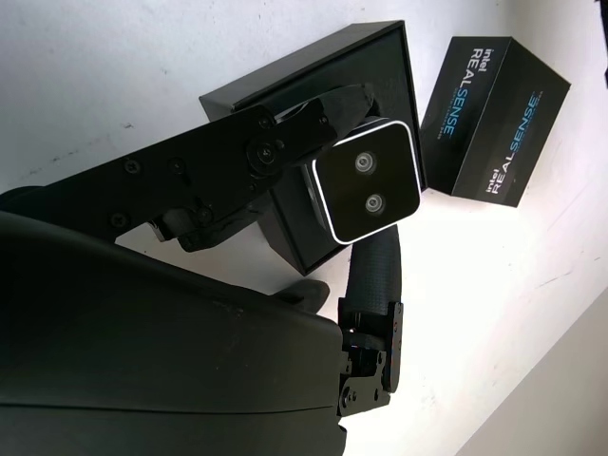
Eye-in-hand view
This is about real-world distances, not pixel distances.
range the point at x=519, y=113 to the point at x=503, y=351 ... 41.3 cm
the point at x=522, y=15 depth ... 26.4 cm
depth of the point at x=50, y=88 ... 12.9 cm
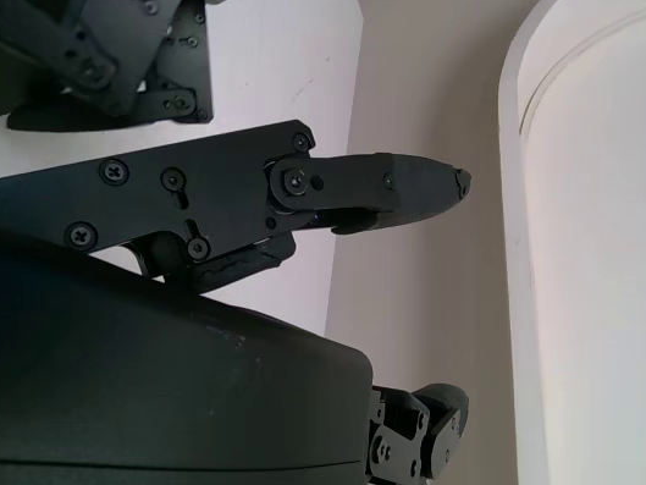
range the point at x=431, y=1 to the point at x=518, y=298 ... 67.0 cm
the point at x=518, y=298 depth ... 62.6 cm
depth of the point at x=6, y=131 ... 25.9 cm
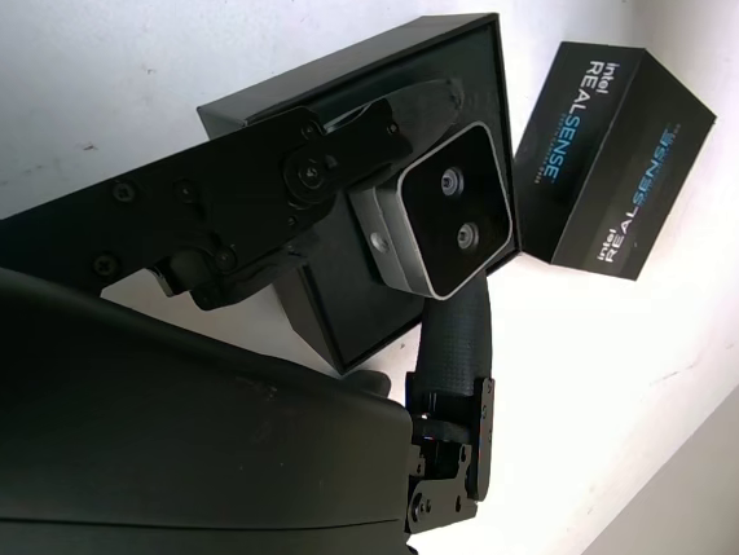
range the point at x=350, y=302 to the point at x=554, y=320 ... 20.9 cm
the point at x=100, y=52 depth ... 12.7 cm
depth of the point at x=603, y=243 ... 24.0 cm
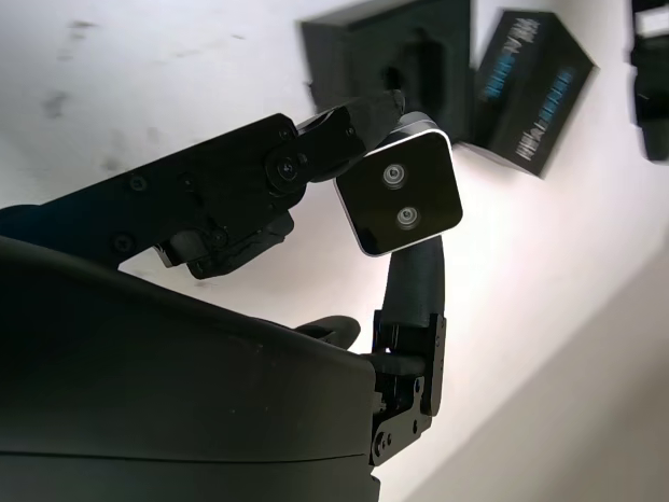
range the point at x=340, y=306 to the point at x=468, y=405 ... 40.2 cm
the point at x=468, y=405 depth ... 62.5 cm
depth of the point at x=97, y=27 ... 16.2 cm
